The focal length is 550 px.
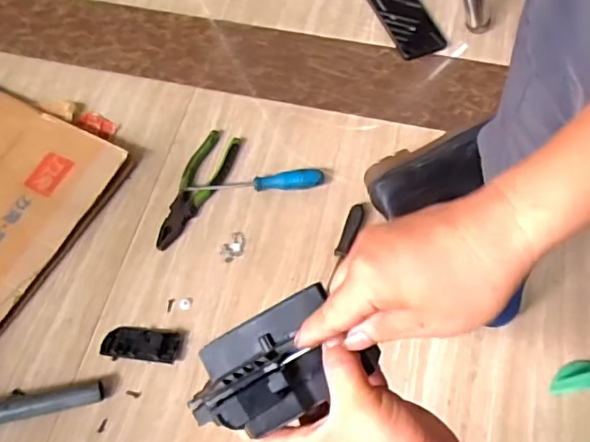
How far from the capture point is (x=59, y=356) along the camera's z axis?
0.691m

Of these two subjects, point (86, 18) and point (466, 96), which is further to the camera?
point (86, 18)

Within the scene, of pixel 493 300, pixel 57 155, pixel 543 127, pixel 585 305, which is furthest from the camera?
pixel 57 155

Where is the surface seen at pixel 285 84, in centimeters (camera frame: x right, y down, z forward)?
(-1.6, -21.9, 87.8)

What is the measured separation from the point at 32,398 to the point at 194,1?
0.727 meters

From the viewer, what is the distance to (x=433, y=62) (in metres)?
0.905

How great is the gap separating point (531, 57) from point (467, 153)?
0.942 feet

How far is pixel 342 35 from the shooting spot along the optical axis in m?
0.925

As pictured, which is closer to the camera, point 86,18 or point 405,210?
point 405,210

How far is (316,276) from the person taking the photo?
0.726 meters

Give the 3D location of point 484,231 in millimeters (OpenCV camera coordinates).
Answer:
(95, 5, 276)

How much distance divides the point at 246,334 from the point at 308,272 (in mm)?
350

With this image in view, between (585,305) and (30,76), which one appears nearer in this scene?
(585,305)

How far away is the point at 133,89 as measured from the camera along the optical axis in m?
0.876

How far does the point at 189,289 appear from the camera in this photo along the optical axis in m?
0.730

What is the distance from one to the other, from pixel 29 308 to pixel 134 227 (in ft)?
0.553

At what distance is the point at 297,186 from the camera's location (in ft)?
2.552

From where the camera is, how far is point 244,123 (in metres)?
0.848

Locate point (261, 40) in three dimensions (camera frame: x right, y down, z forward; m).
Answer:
(-0.056, -0.303, 0.923)

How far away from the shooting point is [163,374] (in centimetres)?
67.9

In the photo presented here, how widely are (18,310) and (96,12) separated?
1.773 feet

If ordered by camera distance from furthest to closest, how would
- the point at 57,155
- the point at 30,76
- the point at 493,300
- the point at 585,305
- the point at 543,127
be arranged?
the point at 30,76, the point at 57,155, the point at 585,305, the point at 543,127, the point at 493,300

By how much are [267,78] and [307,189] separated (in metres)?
0.219
